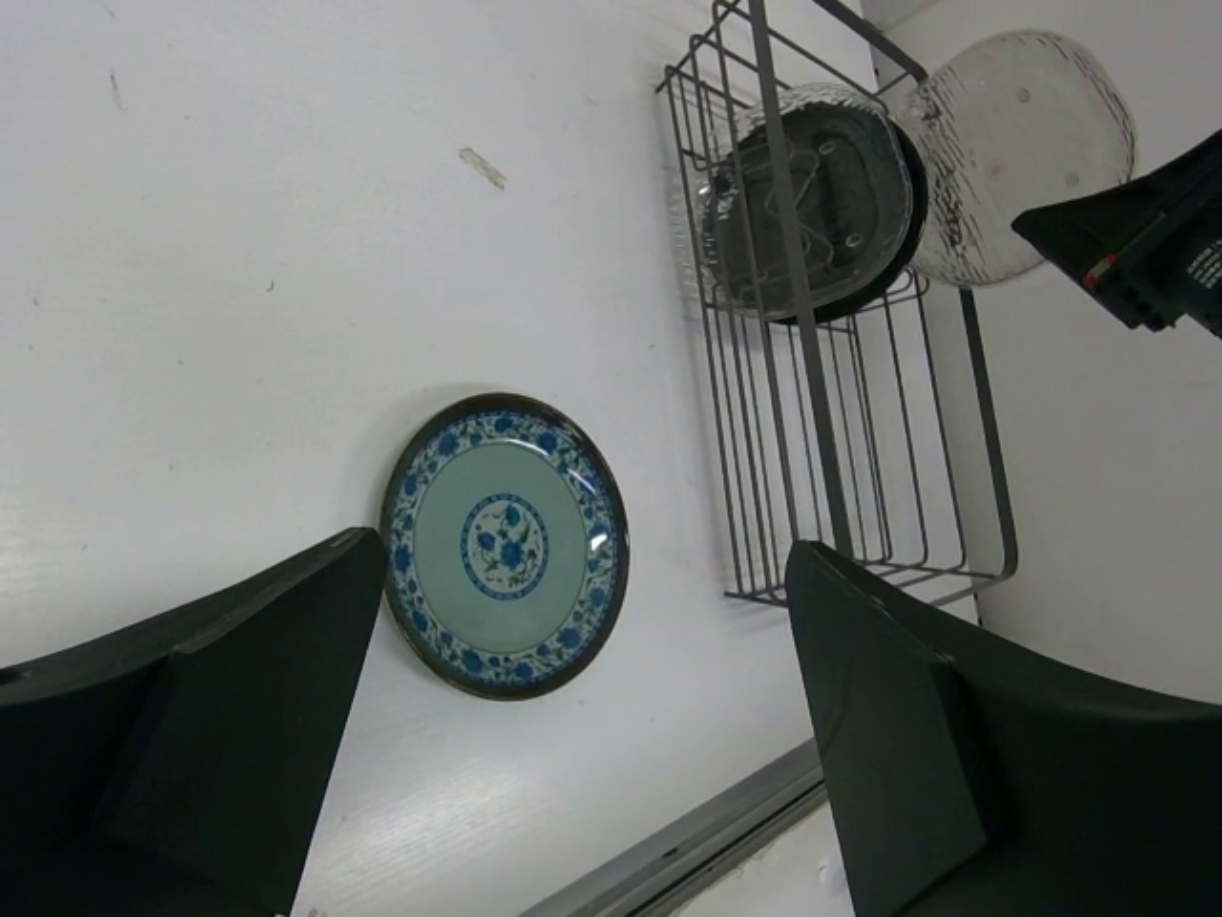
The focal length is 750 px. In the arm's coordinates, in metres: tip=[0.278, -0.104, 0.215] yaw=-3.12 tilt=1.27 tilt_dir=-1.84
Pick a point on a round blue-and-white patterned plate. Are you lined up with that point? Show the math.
Round blue-and-white patterned plate: at (506, 545)
Going straight down, the gripper lands at: (240, 605)
Error right in the image ≈ 0.123 m
Error up in the image ≈ 0.039 m
Image right, in the arm's axes = (cos(yaw), sin(yaw)) = (cos(-3.12), sin(-3.12)) = (-1.000, -0.022)
Image up, in the arm's axes = (-sin(yaw), cos(yaw)) = (0.022, -1.000)
Move = error right × image right + error up × image up = 0.123 × (-1.000, -0.022) + 0.039 × (0.022, -1.000) = (-0.122, -0.042) m
Target = tip + move = (0.278, -0.104) + (-0.122, -0.042) = (0.156, -0.146) m
Length of the move = √((-0.122)² + (-0.042)²) = 0.129 m
Lined up (within 0.02 m)? 0.129 ≥ 0.02, so no
